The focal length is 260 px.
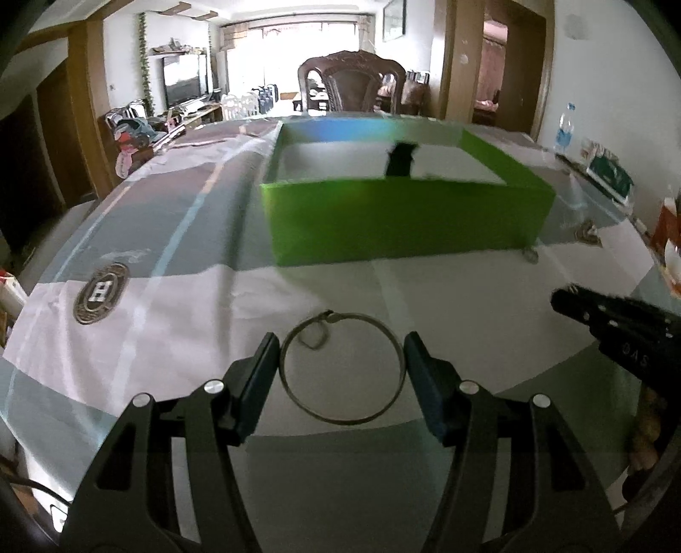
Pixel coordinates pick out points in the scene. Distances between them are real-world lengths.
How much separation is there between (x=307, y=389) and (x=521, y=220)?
0.237 metres

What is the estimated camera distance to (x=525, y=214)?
20.4 centimetres

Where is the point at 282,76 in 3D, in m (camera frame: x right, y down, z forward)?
(-1.237, -4.085, 4.346)

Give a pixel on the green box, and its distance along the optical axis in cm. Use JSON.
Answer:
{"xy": [404, 221], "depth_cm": 19.4}

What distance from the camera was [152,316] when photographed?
0.548 ft

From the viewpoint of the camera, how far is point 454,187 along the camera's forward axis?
176 mm

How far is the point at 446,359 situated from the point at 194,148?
0.605 m

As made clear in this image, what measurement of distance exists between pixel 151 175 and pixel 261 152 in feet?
0.757

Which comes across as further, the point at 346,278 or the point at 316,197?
the point at 346,278

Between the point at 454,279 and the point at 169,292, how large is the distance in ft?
0.787

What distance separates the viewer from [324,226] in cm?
18.8

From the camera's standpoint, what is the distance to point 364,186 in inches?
6.62

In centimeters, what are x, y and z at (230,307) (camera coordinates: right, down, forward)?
(-8.1, 2.8, 17.9)

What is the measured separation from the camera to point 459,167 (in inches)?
12.45

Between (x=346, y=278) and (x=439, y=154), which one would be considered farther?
(x=439, y=154)

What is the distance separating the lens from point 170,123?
8.167 ft

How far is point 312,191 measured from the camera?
0.544 ft

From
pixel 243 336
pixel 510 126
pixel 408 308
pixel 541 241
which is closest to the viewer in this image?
pixel 243 336

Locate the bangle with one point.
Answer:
[341, 368]
